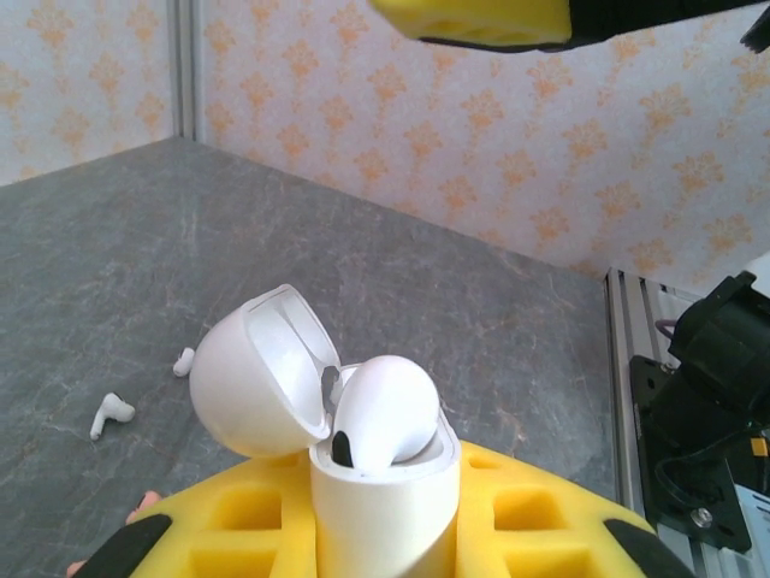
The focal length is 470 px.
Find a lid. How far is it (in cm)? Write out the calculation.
Position in the image: (260, 361)
Opposite edges: (232, 313), (300, 449)
Size in pixels = √((300 - 232)² + (449 - 313)²) = 152 px
Real size ≈ 2.0 cm
Depth = focal length · real size / size in pixels = 470 · 2.0 / 152 = 6.2 cm
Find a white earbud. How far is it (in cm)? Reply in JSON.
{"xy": [113, 408], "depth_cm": 32.0}
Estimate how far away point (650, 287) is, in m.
0.656
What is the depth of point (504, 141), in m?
0.655
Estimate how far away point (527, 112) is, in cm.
62.8
